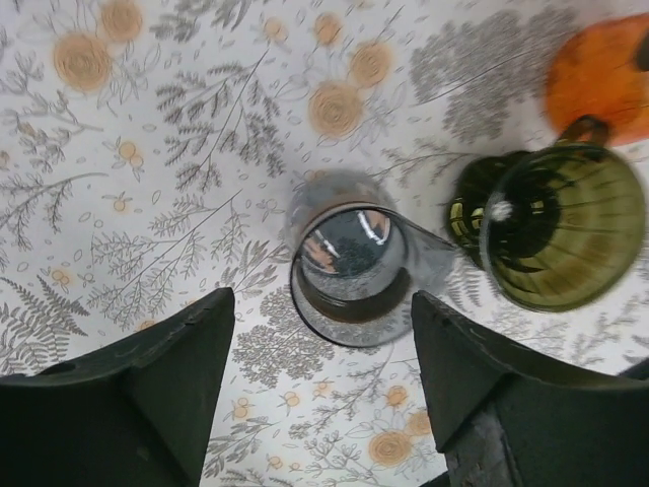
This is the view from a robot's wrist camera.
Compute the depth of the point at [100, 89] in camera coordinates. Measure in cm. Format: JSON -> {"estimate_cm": 28.2}
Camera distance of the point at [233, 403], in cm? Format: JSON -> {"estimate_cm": 34.9}
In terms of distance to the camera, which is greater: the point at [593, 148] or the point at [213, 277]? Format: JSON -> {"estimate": "point at [213, 277]"}
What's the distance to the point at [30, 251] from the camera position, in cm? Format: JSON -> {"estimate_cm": 30.8}
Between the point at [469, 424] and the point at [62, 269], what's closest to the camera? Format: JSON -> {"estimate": "point at [469, 424]"}
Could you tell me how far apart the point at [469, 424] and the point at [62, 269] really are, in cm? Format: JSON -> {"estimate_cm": 33.0}
